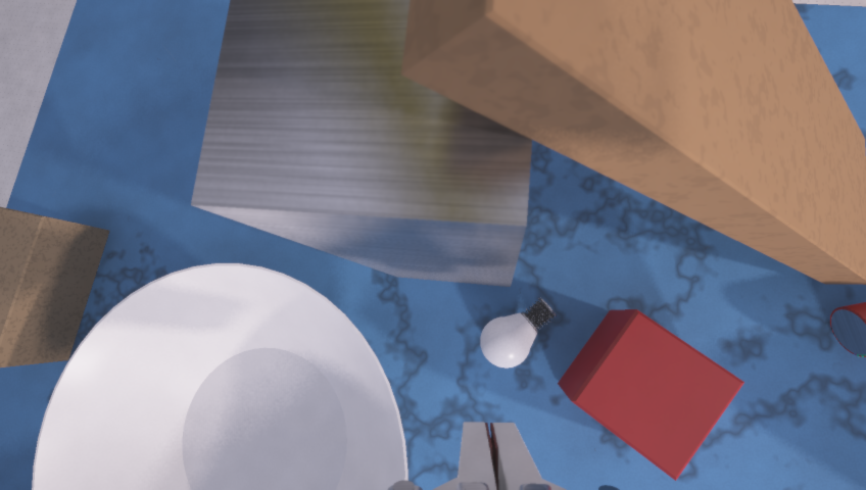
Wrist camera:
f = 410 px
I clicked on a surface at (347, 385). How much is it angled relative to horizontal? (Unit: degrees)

43

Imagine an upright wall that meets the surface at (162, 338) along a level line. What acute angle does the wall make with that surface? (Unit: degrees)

45

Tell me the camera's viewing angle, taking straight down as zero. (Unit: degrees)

13

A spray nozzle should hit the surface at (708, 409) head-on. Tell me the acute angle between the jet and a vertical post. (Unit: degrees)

0

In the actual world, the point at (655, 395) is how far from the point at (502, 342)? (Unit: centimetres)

6.0

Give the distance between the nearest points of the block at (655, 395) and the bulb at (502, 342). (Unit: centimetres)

1.9

